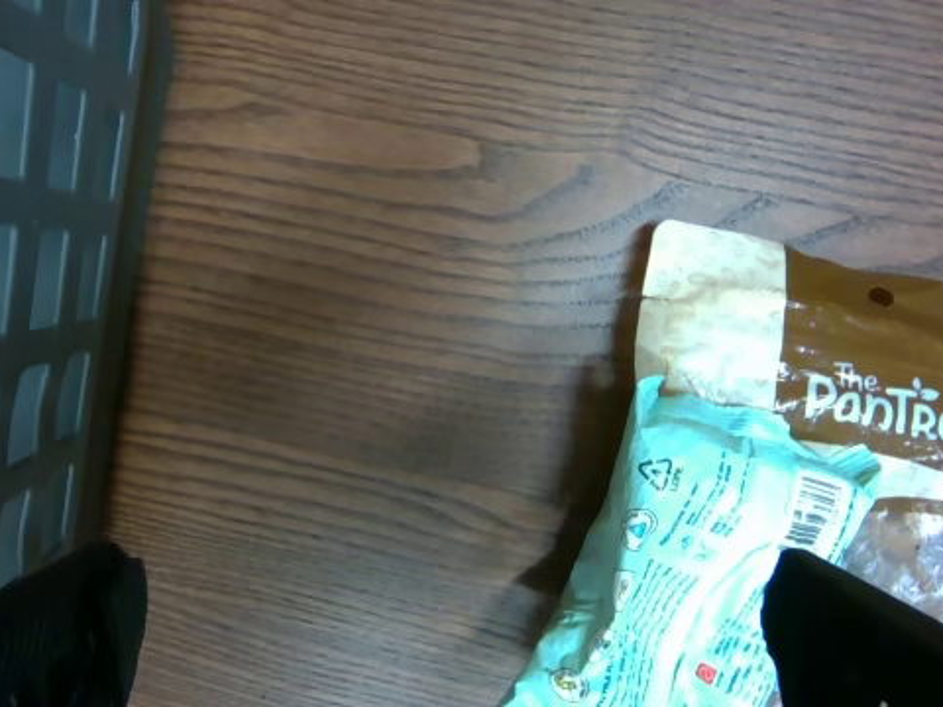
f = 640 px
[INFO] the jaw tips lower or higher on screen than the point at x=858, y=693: higher
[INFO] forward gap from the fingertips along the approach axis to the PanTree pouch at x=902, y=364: 0.104m
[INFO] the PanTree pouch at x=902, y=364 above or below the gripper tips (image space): above
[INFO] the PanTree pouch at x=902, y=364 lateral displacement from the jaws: 0.144m right
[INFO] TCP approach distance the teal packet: 0.074m
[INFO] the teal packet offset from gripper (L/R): 0.081m right
